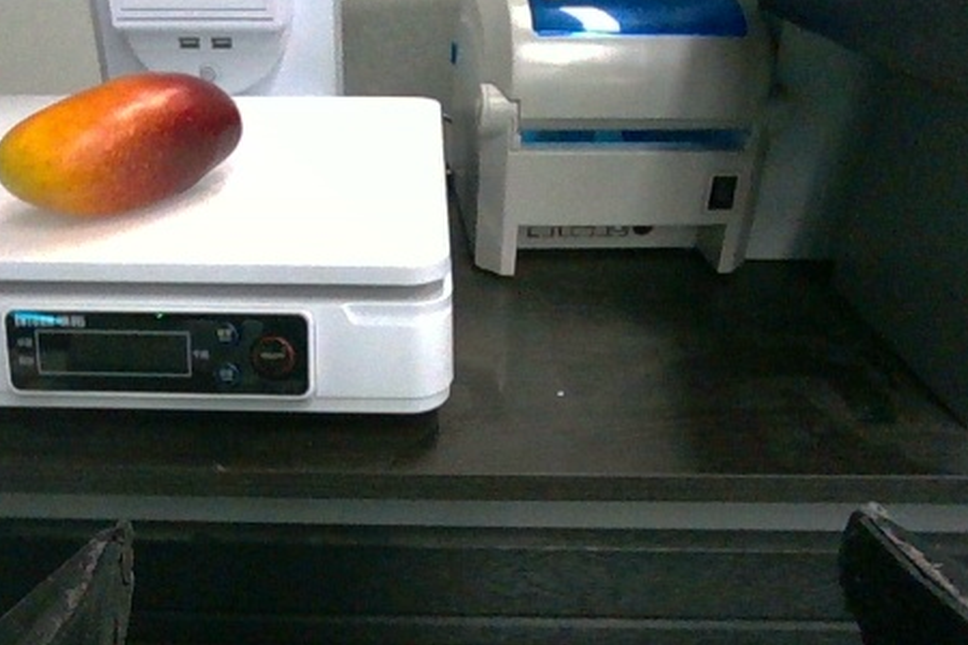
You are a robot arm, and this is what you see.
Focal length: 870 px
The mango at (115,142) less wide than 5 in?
yes

